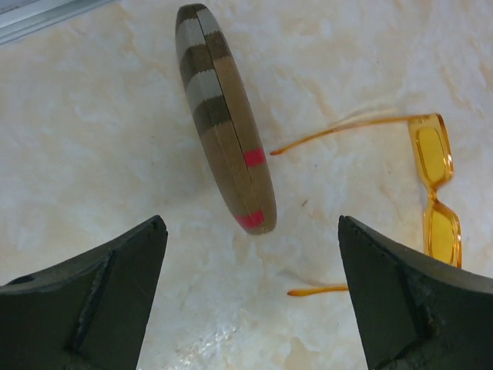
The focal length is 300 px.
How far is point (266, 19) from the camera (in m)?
0.256
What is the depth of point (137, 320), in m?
0.112
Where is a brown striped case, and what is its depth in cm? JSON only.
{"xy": [216, 95], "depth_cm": 17.9}
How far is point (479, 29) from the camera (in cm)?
31.9
